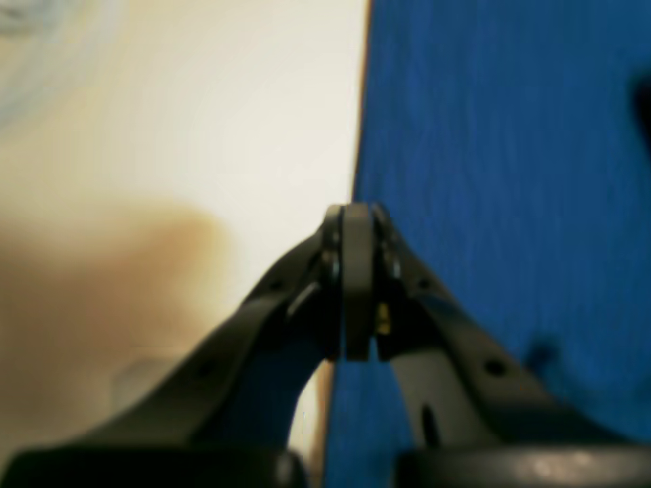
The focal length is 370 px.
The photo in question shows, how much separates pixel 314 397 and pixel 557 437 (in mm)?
158

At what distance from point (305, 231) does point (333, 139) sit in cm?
5.3

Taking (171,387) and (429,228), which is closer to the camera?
(171,387)

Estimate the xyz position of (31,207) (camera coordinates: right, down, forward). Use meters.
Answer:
(-0.163, -0.020, 0.218)

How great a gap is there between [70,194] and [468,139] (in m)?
0.223

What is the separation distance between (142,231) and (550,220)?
221 mm

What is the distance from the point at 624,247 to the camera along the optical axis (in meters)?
0.184

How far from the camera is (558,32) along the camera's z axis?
0.196 metres

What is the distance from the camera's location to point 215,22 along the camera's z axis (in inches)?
8.58

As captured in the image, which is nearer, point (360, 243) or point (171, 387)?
point (171, 387)

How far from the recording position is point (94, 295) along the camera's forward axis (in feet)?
0.685

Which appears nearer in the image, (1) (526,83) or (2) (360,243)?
(2) (360,243)

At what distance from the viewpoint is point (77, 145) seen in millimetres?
219

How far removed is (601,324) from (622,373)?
0.027 m

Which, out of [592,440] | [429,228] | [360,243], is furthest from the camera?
[429,228]

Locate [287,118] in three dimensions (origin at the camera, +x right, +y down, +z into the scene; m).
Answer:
(-0.021, -0.069, 0.207)

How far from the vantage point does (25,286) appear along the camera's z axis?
21.3 centimetres

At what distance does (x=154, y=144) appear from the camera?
0.214m

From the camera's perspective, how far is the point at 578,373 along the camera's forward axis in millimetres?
179

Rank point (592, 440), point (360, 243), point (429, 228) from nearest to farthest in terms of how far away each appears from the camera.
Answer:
point (592, 440) → point (360, 243) → point (429, 228)

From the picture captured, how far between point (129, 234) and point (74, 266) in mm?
35

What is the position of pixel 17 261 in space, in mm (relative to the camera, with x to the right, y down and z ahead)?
(-170, 10, 215)

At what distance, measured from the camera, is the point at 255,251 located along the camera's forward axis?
0.660 feet
